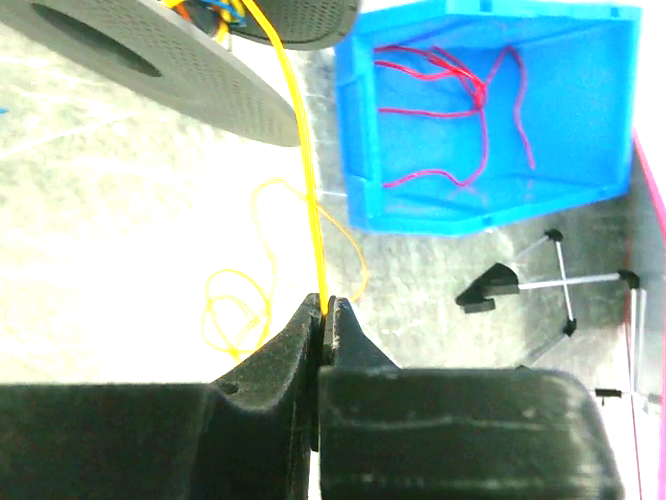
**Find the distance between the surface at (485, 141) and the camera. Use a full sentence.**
Relative to the camera, the surface at (485, 141) sits at a depth of 44.3 centimetres.

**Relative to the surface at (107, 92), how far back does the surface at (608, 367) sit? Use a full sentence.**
The distance from the camera to the surface at (608, 367) exceeds that to the surface at (107, 92) by 36.4 centimetres.

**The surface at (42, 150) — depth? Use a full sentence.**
In this image, the depth of the surface at (42, 150) is roughly 28.5 centimetres.

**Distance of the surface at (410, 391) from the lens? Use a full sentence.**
The range from the camera to the surface at (410, 391) is 3.2 centimetres.

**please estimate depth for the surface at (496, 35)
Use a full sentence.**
The range from the camera to the surface at (496, 35) is 36.3 centimetres.

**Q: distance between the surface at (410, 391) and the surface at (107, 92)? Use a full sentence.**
The distance from the surface at (410, 391) to the surface at (107, 92) is 32.2 centimetres.

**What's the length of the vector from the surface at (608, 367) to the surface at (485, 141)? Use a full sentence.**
The surface at (485, 141) lies at a distance from the surface at (608, 367) of about 44.0 centimetres.

